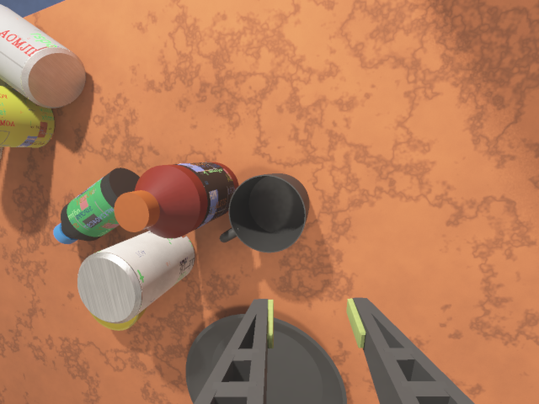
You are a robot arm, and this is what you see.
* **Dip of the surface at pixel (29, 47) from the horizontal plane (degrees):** 38
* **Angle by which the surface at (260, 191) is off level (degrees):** 0
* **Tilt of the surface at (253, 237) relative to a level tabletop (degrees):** 88
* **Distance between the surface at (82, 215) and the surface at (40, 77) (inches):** 6.2
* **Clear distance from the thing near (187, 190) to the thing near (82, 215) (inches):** 2.0
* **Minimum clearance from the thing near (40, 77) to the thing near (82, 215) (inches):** 4.1
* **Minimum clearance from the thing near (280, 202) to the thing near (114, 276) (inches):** 2.4
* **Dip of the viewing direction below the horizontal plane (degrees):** 73
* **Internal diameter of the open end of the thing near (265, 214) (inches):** 2.9
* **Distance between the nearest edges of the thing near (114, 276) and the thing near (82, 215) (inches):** 1.0
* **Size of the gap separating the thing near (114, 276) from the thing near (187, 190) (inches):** 1.5
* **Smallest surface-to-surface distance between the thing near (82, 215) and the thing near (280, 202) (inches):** 4.2
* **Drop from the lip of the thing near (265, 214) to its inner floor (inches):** 2.1
